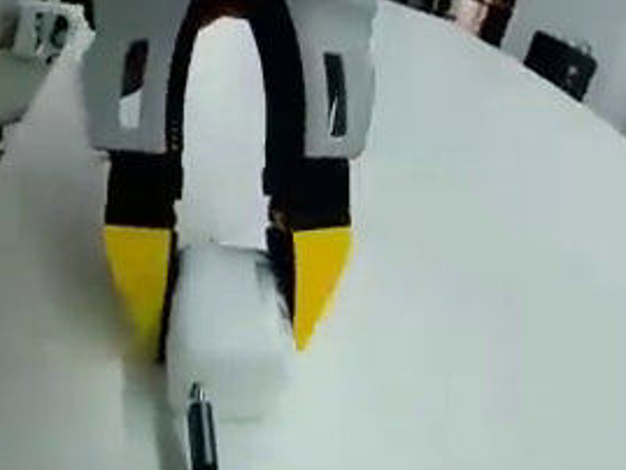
farther item, the point at (x=499, y=215) vs the point at (x=568, y=8): the point at (x=568, y=8)
farther item, the point at (x=406, y=159) vs the point at (x=275, y=336): the point at (x=406, y=159)
farther item, the point at (x=389, y=301) vs the point at (x=84, y=396): the point at (x=389, y=301)
lens-to-point at (x=210, y=164) distance: 11.1 inches
true distance the point at (x=210, y=164) to the point at (x=275, y=336): 6.6 inches
